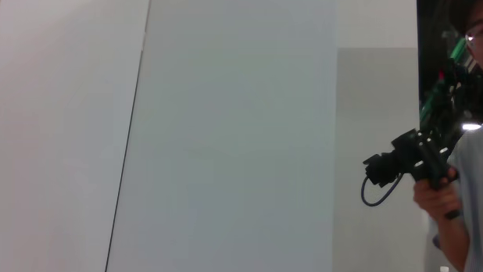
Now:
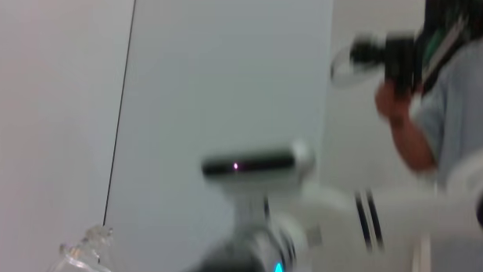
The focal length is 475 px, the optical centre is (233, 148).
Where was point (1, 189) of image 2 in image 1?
out of view
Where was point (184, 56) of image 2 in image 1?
[185, 154]
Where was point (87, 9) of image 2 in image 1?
[87, 110]
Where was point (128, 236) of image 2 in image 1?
out of view
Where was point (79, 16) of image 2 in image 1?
[78, 117]
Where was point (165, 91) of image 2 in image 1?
[164, 190]
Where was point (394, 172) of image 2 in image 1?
[399, 265]
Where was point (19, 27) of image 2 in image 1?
[14, 132]
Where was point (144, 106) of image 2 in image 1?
[142, 207]
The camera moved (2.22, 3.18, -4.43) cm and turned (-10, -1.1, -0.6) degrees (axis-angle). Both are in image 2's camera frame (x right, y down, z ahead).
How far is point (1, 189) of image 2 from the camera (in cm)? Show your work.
Match in image 1: out of view, so can't triangulate
Depth ≈ 59.4 cm
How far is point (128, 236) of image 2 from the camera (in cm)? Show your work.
Match in image 1: out of view, so can't triangulate
Depth ≈ 86.8 cm
